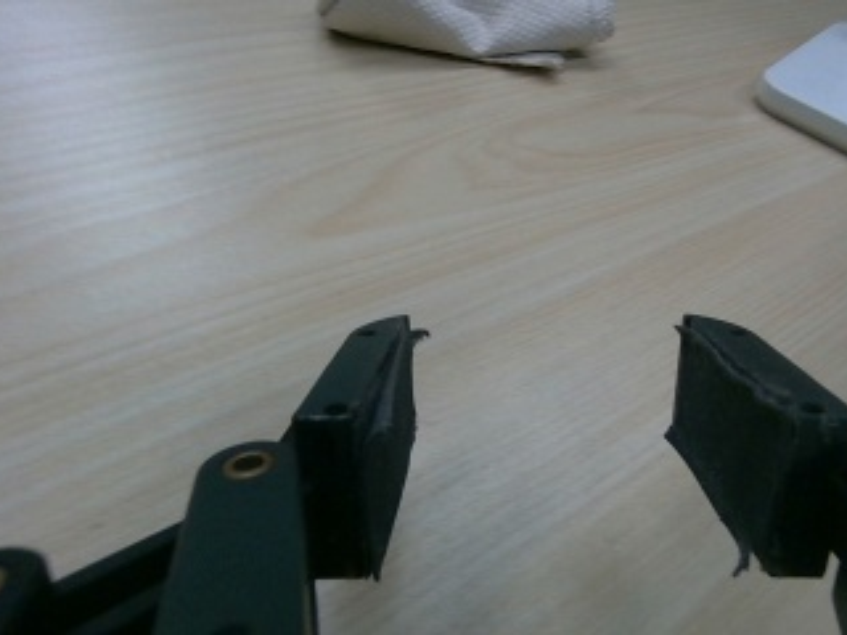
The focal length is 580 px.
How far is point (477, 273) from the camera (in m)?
0.167
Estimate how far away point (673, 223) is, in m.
0.200
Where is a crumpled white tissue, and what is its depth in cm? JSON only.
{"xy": [467, 27], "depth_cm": 24.6}
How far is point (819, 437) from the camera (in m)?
0.068
